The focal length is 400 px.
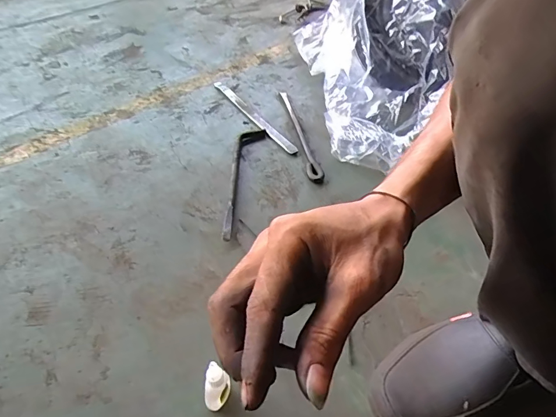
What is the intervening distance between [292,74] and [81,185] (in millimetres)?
548

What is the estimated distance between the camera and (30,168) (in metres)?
0.660

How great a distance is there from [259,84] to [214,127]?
0.192m

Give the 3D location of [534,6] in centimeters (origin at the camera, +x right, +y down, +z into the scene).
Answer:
(9.4, -7.4, 14.9)

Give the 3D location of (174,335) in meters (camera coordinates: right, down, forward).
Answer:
(-0.126, 0.154, 0.477)

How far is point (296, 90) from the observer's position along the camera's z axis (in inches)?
35.30

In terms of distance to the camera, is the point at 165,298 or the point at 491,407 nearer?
the point at 491,407

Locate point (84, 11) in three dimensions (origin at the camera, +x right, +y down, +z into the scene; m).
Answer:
(-0.543, -0.553, 1.109)

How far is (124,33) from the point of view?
1.032 m

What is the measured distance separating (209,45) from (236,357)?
3.195ft

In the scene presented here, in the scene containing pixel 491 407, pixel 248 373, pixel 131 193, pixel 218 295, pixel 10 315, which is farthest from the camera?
pixel 131 193

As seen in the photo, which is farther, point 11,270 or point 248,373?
point 11,270

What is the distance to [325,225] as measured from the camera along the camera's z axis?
0.214 meters

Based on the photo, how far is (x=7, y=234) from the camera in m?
0.560

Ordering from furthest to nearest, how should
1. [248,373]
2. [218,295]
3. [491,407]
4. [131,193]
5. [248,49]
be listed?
[248,49]
[131,193]
[491,407]
[218,295]
[248,373]

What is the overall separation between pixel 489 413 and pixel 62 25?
1.211 metres

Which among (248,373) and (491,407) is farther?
(491,407)

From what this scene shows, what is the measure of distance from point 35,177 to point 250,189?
356 millimetres

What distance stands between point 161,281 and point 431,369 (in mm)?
336

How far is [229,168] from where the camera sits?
678 millimetres

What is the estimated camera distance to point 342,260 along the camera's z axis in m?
0.211

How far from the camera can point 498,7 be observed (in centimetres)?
16.3

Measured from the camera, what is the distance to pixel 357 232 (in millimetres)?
218
